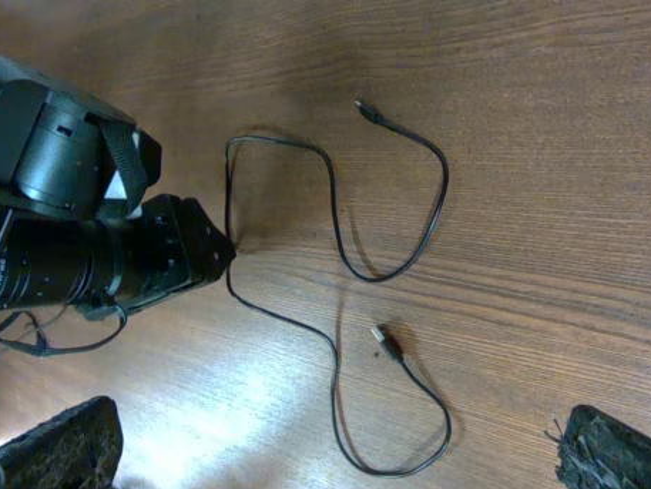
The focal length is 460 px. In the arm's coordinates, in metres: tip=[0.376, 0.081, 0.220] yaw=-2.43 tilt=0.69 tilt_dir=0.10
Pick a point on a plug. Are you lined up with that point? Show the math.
Plug: pixel (389, 344)
Spot straight below the gripper: (555, 296)
Offset right in the image ~ -0.114 m
Offset up in the image ~ -0.045 m
Image right, in the arm's axes = (cos(yaw), sin(yaw)) = (cos(-2.43), sin(-2.43)) = (-0.757, -0.653)
Image up, in the arm's axes = (-sin(yaw), cos(yaw)) = (0.653, -0.757)
Move = offset right * image right + offset up * image up = -0.114 * (-0.757, -0.653) + (-0.045) * (0.653, -0.757) = (0.057, 0.109) m
Goal = tip + move = (0.376, 0.081) + (0.057, 0.109) = (0.433, 0.190) m
Distance to move = sqrt(0.057**2 + 0.109**2) = 0.123 m
Lined up (within 0.02 m)? 0.123 >= 0.02, so no
